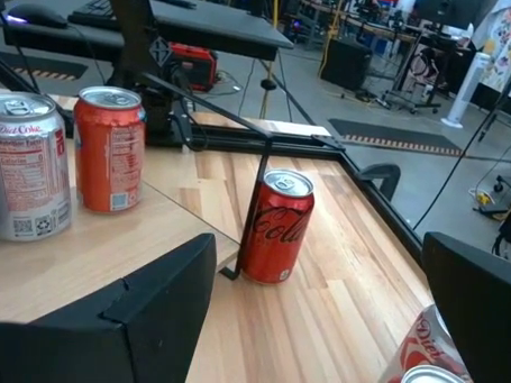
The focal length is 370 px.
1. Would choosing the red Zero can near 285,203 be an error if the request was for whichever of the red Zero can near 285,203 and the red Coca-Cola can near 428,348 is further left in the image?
no
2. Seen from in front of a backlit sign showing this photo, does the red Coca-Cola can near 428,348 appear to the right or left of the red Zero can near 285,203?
right
